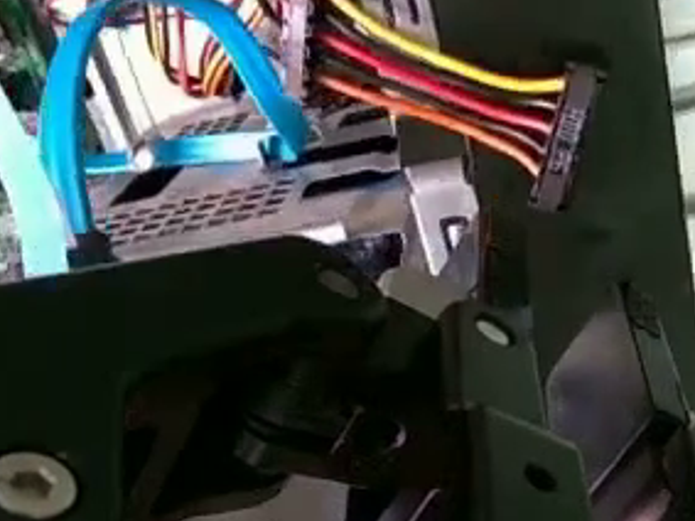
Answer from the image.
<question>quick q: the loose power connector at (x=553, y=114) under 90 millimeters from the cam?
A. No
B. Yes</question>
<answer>A.</answer>
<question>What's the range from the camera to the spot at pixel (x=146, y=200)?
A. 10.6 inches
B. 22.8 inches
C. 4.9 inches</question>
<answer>A.</answer>
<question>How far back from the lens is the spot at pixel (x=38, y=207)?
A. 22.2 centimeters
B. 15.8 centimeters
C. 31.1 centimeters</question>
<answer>B.</answer>
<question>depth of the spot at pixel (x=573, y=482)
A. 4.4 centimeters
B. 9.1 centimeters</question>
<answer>B.</answer>
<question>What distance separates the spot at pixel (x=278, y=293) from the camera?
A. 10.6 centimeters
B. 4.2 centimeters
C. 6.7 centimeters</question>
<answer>A.</answer>
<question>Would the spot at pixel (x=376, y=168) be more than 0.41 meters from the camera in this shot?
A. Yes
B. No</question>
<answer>B.</answer>
